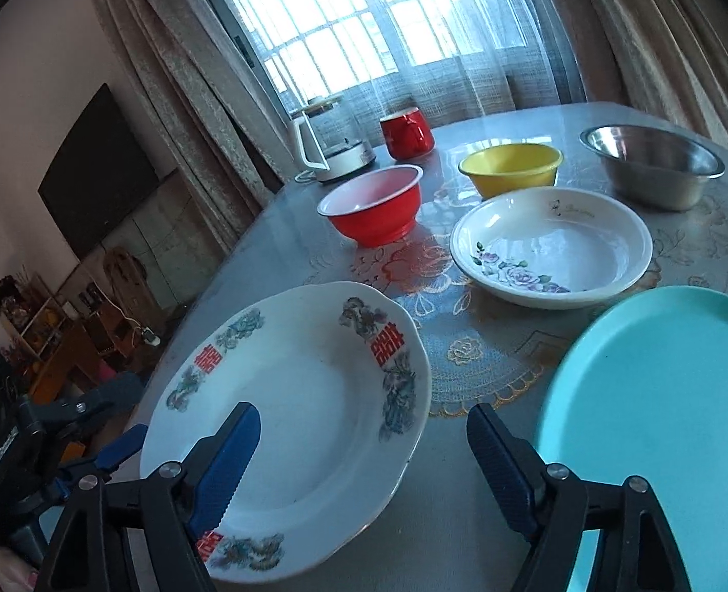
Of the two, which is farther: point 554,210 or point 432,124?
point 432,124

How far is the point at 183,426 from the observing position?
18.2 centimetres

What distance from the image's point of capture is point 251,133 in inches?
34.72

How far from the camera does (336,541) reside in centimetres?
8.6

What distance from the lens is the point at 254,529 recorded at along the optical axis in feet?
0.371

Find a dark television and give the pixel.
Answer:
(98, 170)

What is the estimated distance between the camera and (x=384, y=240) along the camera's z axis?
31.1 centimetres

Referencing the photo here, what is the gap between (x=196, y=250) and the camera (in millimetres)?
1370

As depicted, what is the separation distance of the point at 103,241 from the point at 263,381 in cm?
183.4

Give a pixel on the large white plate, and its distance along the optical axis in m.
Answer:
(288, 421), 0.176 m

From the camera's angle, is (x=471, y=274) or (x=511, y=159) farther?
(x=511, y=159)

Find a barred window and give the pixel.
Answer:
(370,26)

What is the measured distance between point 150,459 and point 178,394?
58mm

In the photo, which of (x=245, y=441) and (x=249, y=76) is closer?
(x=245, y=441)

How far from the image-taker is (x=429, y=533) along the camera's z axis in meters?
0.106

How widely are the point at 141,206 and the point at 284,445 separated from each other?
158.1 cm

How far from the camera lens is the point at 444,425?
14.6 centimetres

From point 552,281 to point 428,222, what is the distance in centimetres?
16.1

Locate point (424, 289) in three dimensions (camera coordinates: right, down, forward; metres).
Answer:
(0.046, -0.005, 0.238)

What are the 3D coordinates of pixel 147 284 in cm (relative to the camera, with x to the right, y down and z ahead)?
(-122.1, -8.3, 147.6)
